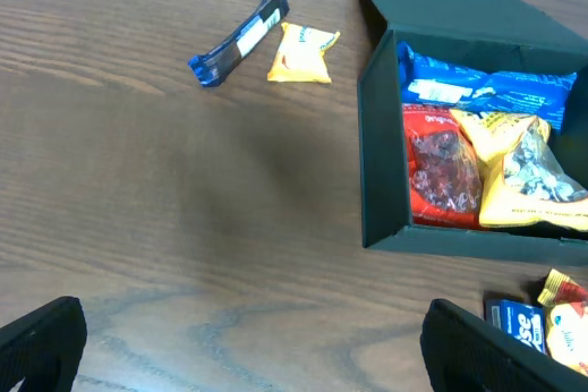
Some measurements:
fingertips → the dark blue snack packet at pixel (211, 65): 30.3 cm
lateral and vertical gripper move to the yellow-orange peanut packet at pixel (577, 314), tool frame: 26.4 cm to the right, 14.8 cm down
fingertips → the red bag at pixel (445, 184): 27.8 cm
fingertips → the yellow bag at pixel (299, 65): 31.5 cm
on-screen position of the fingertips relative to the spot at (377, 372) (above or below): above
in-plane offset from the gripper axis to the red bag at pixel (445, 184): 16.7 cm to the right, 6.2 cm down
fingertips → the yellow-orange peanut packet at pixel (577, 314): 33.7 cm
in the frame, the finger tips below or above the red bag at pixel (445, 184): below
